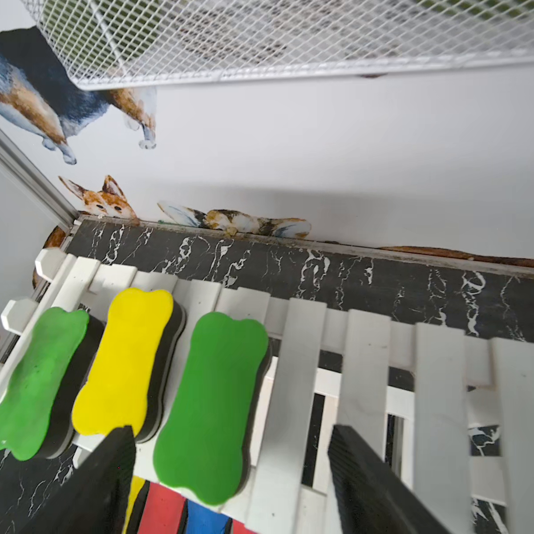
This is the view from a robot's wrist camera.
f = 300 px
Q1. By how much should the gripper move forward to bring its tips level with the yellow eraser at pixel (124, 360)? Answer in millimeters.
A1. 54 millimeters

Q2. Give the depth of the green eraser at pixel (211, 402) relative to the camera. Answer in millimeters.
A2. 131 millimeters

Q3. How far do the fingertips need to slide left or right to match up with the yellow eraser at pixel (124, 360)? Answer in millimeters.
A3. 60 millimeters to the left

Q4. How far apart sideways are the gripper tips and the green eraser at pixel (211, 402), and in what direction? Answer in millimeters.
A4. 14 millimeters to the left

